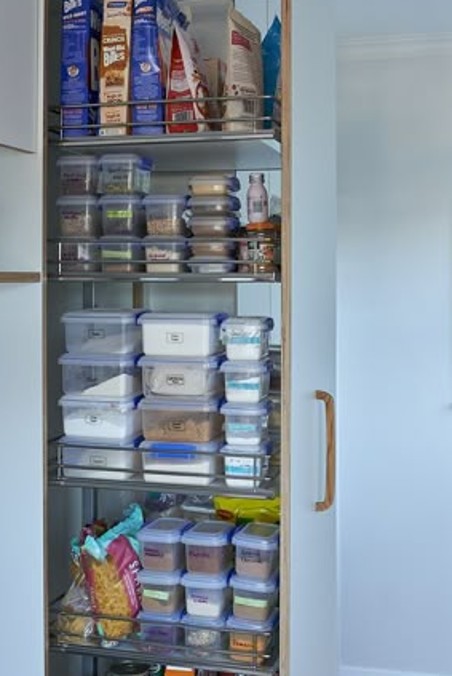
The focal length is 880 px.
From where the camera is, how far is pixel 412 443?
133 inches

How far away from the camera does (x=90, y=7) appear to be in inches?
71.7

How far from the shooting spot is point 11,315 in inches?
69.7

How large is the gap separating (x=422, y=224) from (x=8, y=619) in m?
2.17

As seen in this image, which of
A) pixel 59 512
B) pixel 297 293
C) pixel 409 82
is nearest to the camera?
pixel 297 293

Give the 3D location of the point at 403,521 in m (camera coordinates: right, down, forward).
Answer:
(0.68, 0.70, 3.39)

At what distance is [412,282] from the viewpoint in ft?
11.0

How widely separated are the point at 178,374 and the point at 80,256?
0.34 m

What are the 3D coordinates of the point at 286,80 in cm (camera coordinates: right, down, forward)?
(11, -47, 158)

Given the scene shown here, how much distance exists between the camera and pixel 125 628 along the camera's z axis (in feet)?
6.16

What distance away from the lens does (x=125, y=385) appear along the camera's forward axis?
1.83 metres

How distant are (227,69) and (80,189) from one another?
0.41 meters

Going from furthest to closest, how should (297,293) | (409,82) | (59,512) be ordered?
(409,82), (59,512), (297,293)

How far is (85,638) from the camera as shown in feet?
6.12

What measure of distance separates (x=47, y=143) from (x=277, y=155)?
0.51 meters

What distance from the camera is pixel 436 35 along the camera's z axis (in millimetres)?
3218

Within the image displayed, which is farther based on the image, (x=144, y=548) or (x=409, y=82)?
(x=409, y=82)

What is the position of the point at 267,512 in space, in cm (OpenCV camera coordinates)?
(9, 39, 200)

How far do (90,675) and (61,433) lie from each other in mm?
613

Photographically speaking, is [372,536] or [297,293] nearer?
[297,293]

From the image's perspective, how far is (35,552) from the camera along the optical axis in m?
1.78

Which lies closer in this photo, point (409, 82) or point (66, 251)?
point (66, 251)

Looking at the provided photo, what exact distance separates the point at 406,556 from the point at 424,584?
118 millimetres
